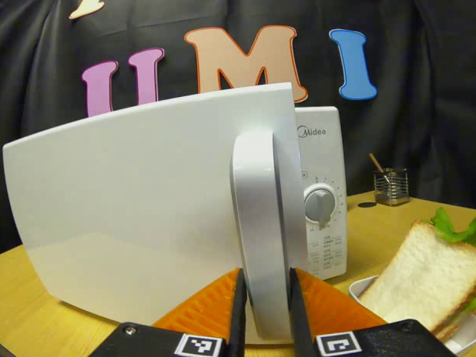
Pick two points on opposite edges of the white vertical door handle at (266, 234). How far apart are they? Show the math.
Physical size ≈ 2.0 cm
Opposite edges: (239, 238), (283, 233)
Size in pixels = √((283 - 239)² + (238 - 233)²) = 44 px
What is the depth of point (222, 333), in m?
0.070
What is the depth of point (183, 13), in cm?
64.7
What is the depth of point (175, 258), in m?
0.137
